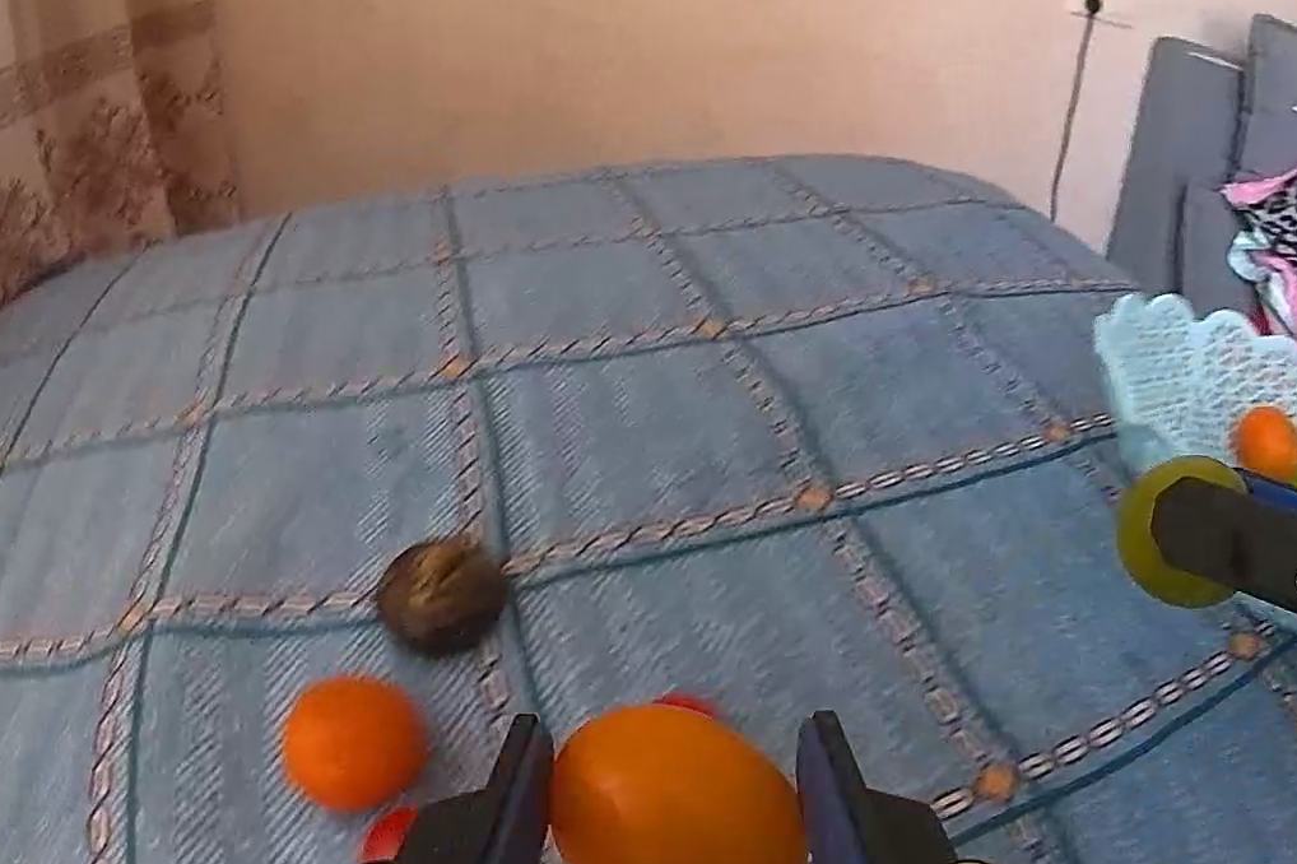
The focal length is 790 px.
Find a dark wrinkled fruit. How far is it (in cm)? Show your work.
Location: (438, 593)
Opposite edges: (398, 639), (485, 551)
Size in the image = sqrt((485 - 398)^2 + (639 - 551)^2) = 124 px
Physical size: about 3.8 cm
Distance = focal length * physical size / size in the image = 790 * 3.8 / 124 = 24.2 cm
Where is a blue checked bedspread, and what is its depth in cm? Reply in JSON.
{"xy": [779, 432], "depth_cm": 31.8}
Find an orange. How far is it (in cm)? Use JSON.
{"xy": [672, 817], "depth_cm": 10.7}
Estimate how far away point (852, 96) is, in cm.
116.5
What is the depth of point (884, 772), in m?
0.210
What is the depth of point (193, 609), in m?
0.231
